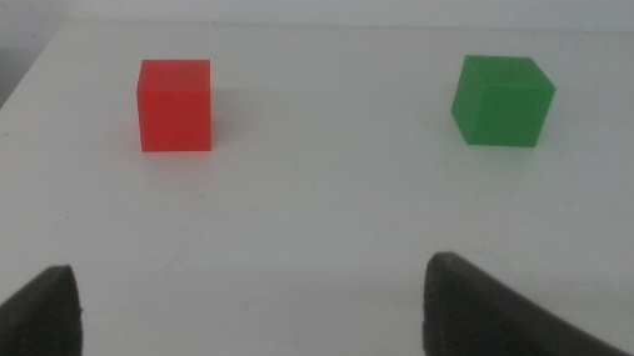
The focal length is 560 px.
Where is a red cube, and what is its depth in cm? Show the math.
Pixel: (173, 89)
Opposite edges: (173, 60), (173, 150)
Size in pixels = 150 - 60 = 90 px
Physical size ≈ 6.8 cm
Distance from the camera = focal length · physical size / size in pixels = 560 · 6.8 / 90 = 42.3 cm
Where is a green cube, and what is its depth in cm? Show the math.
Pixel: (504, 91)
Opposite edges: (454, 98), (549, 103)
Size in pixels = √((549 - 454)² + (103 - 98)²) = 95 px
Physical size ≈ 6.7 cm
Distance from the camera = focal length · physical size / size in pixels = 560 · 6.7 / 95 = 39.5 cm
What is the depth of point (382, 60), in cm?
56.5
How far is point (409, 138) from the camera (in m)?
0.442
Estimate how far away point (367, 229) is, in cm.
35.1
